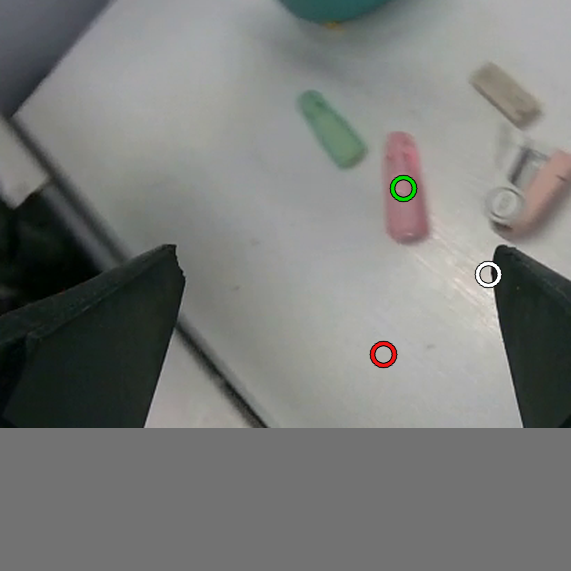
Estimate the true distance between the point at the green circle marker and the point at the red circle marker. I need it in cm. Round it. 12
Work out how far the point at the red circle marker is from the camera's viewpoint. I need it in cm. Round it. 36
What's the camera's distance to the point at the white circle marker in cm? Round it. 34
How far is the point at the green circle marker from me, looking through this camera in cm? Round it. 38
